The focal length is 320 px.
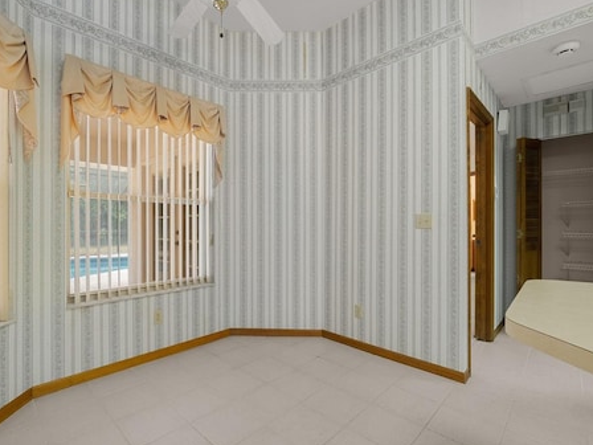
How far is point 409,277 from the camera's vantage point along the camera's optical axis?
2.69m

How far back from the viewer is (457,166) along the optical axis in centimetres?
245

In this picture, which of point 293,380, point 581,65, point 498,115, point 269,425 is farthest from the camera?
point 498,115

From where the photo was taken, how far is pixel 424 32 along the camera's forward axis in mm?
2596

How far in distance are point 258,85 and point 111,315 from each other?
2.53 m

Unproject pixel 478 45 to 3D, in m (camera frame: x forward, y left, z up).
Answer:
(2.68, -1.42, 1.40)

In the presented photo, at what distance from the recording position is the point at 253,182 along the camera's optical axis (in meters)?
3.26

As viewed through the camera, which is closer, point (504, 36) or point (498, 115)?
point (504, 36)

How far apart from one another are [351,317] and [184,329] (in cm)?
155

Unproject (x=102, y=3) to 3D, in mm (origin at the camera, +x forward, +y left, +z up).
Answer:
(2317, 1466, 1642)

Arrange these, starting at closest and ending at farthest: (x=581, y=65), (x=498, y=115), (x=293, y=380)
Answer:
1. (x=293, y=380)
2. (x=581, y=65)
3. (x=498, y=115)

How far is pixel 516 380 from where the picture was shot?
96.7 inches

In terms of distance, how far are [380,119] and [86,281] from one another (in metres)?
2.71

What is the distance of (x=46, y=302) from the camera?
203cm

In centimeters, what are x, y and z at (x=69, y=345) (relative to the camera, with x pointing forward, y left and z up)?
(213, 161, -86)

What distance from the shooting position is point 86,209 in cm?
227

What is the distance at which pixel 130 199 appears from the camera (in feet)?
8.32

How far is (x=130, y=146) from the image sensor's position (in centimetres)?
250

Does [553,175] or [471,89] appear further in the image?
[553,175]

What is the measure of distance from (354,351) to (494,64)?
2704 mm

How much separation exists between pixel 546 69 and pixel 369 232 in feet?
6.60

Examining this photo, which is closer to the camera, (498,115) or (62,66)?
(62,66)

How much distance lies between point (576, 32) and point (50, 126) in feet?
11.9
